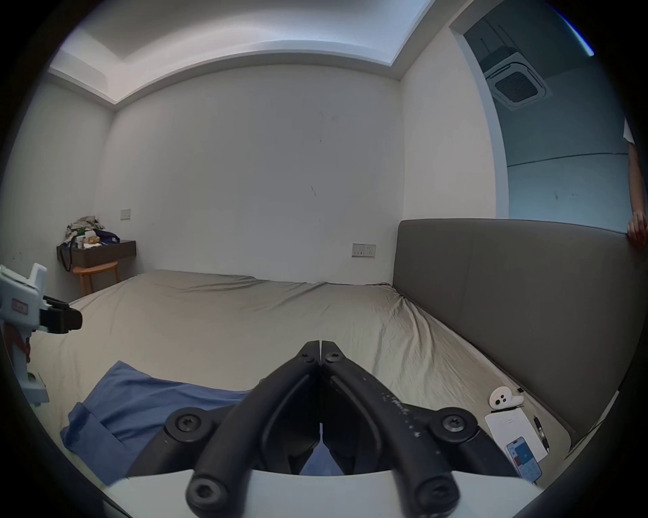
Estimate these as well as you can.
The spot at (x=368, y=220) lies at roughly one hundred thirty-four centimetres from the camera.
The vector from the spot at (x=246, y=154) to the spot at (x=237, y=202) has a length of thirty-seven centimetres.
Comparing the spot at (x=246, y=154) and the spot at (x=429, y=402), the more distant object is the spot at (x=246, y=154).
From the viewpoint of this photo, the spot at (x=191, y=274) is one hundred twenty-three centimetres away.
